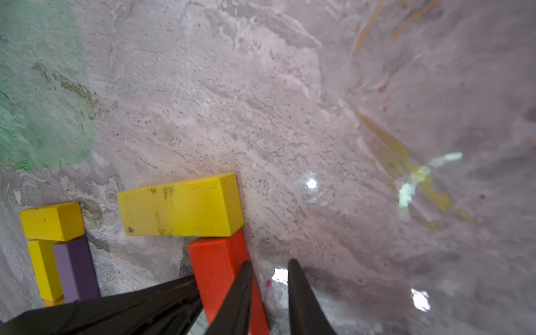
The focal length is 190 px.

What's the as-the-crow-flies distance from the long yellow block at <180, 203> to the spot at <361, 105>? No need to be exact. 10 centimetres
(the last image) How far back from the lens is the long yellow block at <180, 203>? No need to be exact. 10 centimetres
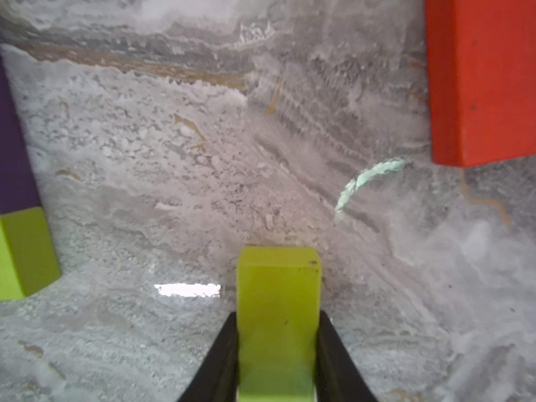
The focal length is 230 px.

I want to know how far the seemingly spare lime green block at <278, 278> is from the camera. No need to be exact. 8 centimetres
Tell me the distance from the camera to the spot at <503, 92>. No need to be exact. 6 centimetres
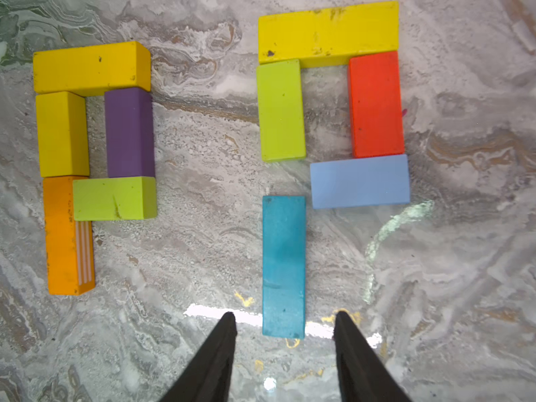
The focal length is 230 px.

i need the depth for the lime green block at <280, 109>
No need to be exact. 15 centimetres
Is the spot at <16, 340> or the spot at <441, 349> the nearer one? the spot at <441, 349>
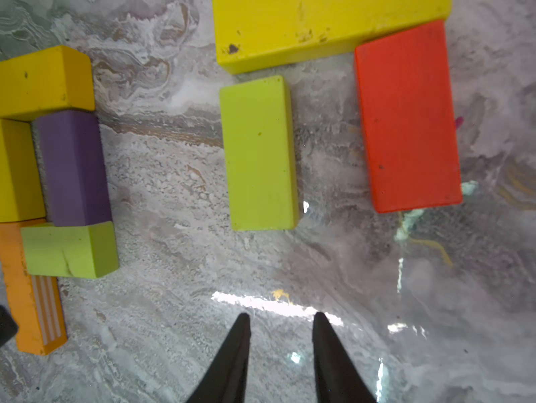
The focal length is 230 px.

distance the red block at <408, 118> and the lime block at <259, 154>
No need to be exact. 6 centimetres
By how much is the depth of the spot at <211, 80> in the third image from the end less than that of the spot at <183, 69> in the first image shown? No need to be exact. 3 centimetres
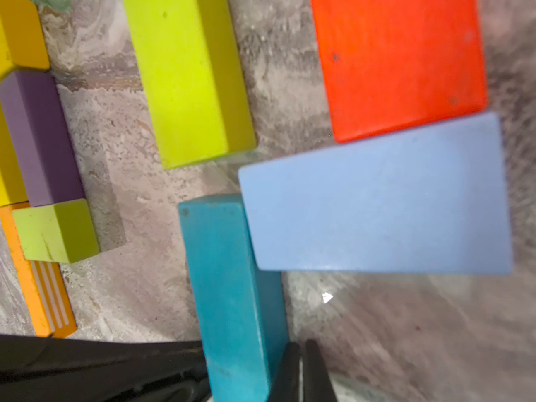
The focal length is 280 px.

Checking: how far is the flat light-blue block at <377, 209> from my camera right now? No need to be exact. 6 centimetres
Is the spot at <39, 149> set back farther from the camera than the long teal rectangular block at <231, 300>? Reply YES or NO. YES
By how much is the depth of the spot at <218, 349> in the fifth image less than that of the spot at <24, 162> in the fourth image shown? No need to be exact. 6 centimetres
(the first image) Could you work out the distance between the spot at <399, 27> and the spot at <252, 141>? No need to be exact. 7 centimetres
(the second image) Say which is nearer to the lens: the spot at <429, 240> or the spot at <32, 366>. the spot at <429, 240>
